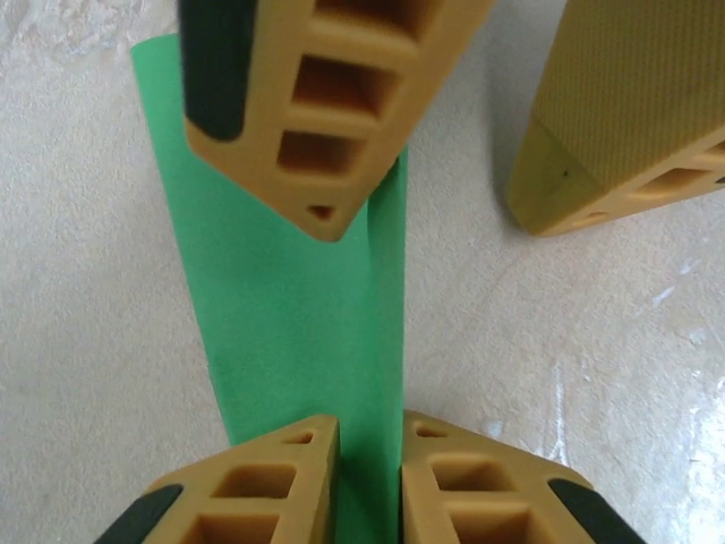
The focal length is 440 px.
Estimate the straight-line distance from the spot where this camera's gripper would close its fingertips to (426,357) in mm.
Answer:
22

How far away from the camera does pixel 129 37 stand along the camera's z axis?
0.493ft

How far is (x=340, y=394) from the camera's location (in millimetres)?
101

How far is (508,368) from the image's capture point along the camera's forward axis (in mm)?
98

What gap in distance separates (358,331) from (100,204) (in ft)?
0.28

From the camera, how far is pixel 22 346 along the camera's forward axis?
4.55 inches

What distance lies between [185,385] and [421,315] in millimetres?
60

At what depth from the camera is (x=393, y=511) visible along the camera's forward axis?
7.5cm

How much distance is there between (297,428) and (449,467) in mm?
29

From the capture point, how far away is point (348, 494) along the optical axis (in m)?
0.09

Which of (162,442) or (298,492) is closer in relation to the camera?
(298,492)

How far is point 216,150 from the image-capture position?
4.9 cm

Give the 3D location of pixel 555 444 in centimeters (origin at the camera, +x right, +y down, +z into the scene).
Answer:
(4.2, 3.7, 9.2)

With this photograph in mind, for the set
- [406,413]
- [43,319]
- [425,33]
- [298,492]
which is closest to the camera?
[425,33]

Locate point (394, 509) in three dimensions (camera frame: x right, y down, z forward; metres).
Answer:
(0.006, 0.041, 0.075)

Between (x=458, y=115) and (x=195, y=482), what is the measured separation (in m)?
0.11

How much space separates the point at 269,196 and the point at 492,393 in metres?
0.07

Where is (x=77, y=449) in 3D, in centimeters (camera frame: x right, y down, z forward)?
(-6.7, 4.3, 10.5)

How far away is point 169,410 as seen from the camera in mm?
105

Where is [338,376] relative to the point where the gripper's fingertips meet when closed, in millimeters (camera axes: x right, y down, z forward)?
(-5, -9, 8)

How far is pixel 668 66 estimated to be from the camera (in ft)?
0.22

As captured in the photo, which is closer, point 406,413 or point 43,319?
point 406,413

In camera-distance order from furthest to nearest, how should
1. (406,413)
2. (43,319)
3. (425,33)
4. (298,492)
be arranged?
(43,319)
(406,413)
(298,492)
(425,33)

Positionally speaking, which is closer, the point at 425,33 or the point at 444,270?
the point at 425,33

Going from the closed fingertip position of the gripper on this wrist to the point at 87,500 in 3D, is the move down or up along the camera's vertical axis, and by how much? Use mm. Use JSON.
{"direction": "down", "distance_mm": 19}

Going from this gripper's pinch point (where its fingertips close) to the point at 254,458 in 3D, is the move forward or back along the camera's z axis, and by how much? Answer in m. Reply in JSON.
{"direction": "back", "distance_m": 0.021}

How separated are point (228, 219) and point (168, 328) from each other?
0.03 m
